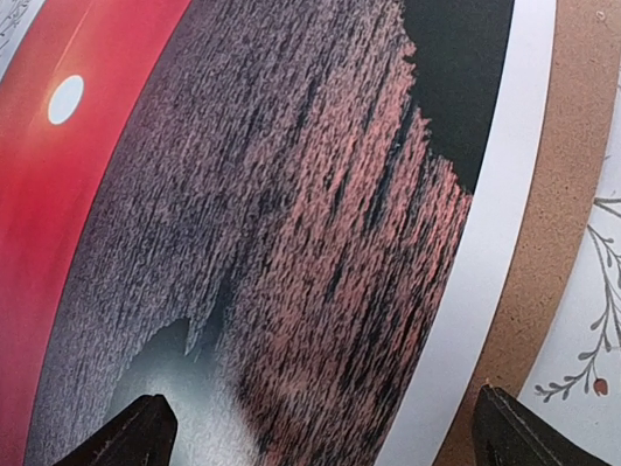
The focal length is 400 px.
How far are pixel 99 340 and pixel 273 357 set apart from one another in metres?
0.071

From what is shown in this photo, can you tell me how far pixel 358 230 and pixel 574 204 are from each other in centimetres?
6.7

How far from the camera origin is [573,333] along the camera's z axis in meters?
0.099

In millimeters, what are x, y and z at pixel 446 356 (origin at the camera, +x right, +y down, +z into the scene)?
(38, 35, 105)

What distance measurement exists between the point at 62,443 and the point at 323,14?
20.4cm

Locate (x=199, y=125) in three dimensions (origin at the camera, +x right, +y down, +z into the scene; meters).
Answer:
(-0.041, -0.039, 0.138)

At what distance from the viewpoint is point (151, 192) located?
13.8 centimetres

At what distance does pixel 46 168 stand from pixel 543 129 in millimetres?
203

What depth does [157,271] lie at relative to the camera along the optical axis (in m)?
0.132

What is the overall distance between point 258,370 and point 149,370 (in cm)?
4.1

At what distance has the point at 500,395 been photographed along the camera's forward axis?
0.285 feet

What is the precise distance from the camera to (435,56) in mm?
120

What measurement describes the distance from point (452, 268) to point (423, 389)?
36mm

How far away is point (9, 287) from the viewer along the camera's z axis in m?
0.152

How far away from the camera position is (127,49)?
156 millimetres

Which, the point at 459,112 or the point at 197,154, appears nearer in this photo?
the point at 459,112

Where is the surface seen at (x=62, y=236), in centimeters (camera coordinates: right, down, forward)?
(-10.5, 0.2, 14.7)

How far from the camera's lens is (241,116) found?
134 millimetres

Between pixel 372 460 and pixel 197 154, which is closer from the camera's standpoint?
pixel 372 460

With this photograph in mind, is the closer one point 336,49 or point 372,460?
point 372,460

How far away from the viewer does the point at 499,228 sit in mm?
107
